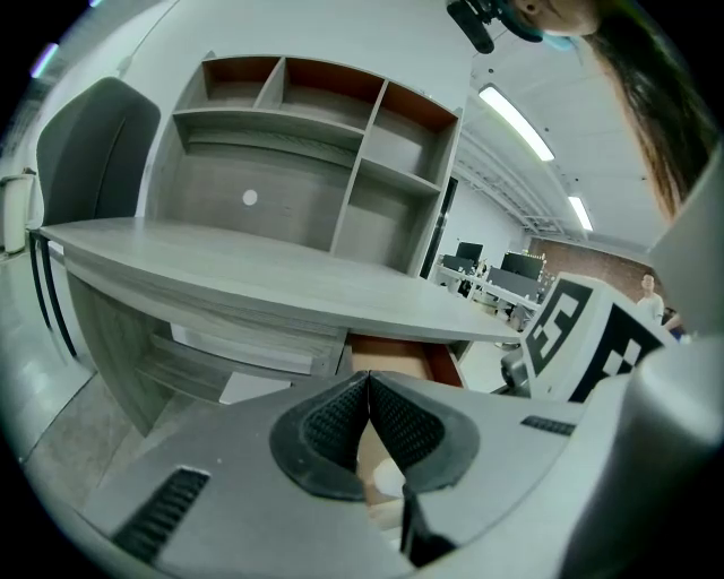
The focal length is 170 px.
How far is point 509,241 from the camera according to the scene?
3350mm

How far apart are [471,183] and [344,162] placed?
373.2 cm

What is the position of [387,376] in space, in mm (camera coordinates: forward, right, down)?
(96, 16, 54)

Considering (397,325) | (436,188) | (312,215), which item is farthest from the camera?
(312,215)

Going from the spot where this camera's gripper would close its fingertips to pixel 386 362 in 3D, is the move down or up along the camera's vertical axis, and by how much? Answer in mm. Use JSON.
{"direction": "down", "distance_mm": 79}

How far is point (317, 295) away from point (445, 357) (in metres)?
0.248

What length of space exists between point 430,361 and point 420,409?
11.12 inches

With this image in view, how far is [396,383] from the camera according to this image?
85 mm

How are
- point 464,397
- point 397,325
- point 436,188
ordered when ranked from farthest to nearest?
point 436,188 > point 397,325 > point 464,397

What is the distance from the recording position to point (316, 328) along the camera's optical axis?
0.593ft

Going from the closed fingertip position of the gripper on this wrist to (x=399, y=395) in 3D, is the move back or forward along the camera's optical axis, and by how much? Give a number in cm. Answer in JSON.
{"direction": "back", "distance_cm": 3.6}

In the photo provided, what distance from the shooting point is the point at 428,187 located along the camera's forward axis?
0.434m

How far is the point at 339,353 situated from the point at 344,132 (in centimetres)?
51.4

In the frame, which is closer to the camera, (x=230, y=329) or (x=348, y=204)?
(x=230, y=329)

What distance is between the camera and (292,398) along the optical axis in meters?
0.064

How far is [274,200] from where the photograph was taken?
472mm

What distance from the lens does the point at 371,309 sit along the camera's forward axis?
17.1cm

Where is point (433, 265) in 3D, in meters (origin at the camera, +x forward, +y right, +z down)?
(3.390, 1.532, -0.463)

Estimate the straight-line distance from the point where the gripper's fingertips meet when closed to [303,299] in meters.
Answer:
0.082

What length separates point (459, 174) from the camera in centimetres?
266.0

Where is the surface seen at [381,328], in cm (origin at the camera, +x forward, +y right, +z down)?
(15.2, 1.9, 3.8)

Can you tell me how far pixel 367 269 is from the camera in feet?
1.344

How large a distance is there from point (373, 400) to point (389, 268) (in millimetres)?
510

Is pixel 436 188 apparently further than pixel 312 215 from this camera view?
No

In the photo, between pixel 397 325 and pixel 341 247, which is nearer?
pixel 397 325

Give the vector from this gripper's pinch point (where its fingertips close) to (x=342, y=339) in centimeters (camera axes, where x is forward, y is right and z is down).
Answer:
(8.0, -3.0, 0.7)

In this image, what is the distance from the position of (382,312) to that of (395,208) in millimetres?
480
